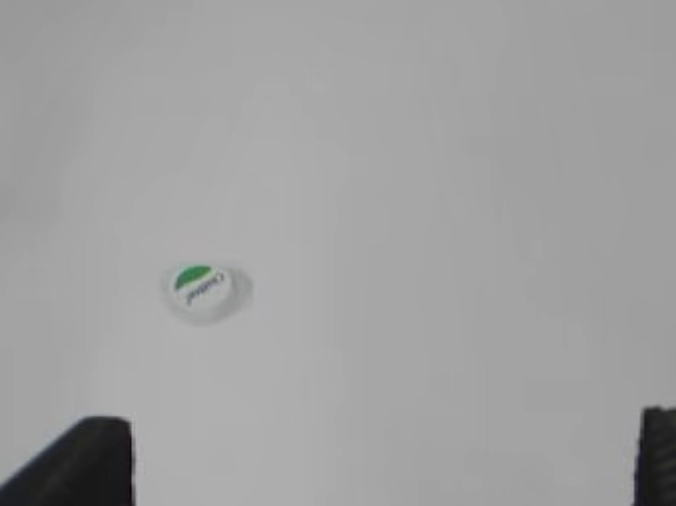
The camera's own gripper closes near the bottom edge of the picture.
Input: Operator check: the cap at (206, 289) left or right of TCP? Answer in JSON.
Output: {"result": "left"}
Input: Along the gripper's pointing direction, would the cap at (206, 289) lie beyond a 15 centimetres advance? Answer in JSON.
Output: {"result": true}
